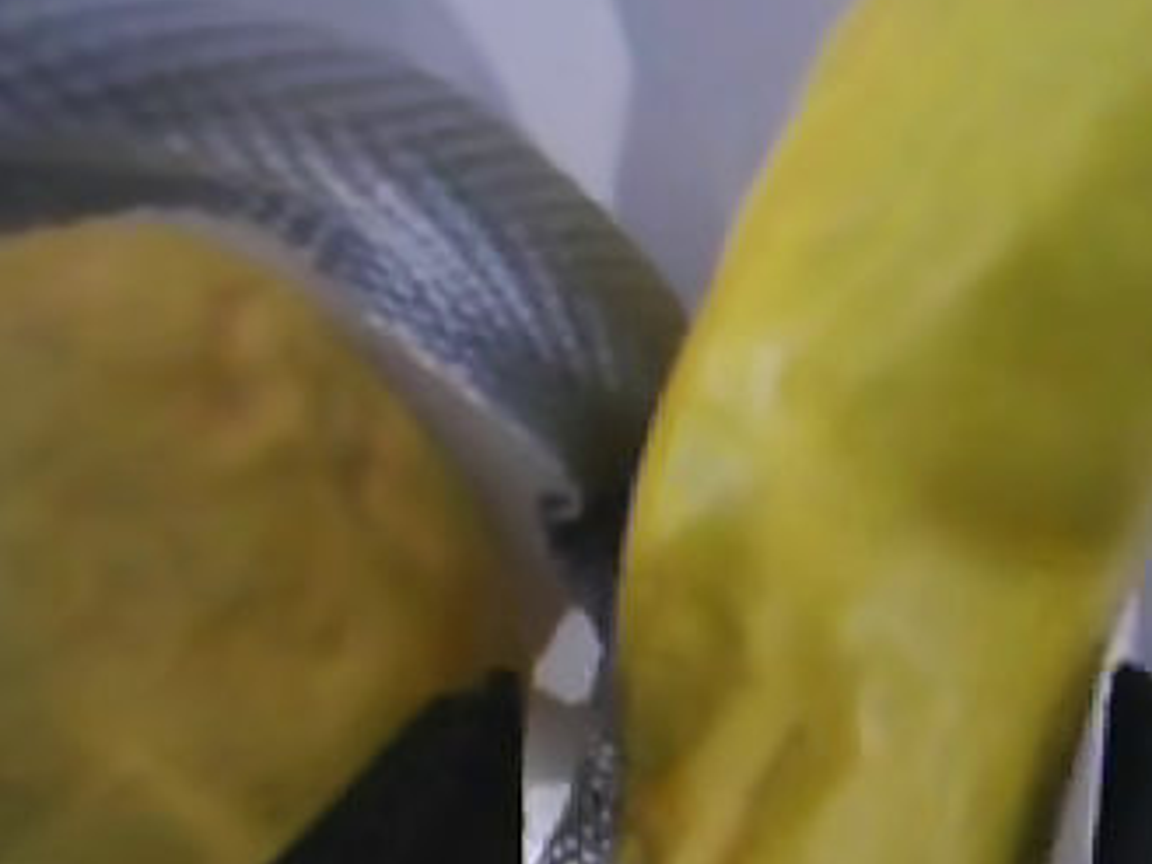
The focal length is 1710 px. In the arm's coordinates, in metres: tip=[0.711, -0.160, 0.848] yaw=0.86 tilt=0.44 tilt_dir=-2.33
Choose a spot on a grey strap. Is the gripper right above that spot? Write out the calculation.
Grey strap: pixel (393, 229)
Where the gripper would land: (799, 800)
Error right in the image ≈ -0.041 m
Error up in the image ≈ 0.034 m
Image right, in the arm's axes = (cos(yaw), sin(yaw)) = (cos(0.86), sin(0.86)) = (0.652, 0.758)
Image up, in the arm's axes = (-sin(yaw), cos(yaw)) = (-0.758, 0.652)
Move = error right * image right + error up * image up = -0.041 * (0.652, 0.758) + 0.034 * (-0.758, 0.652) = (-0.053, -0.009) m
New position = tip + move = (0.711, -0.160) + (-0.053, -0.009) = (0.658, -0.169) m
Length of the move = sqrt((-0.053)^2 + (-0.009)^2) = 0.054 m
Lined up (within 0.02 m)? 0.054 >= 0.02, so no
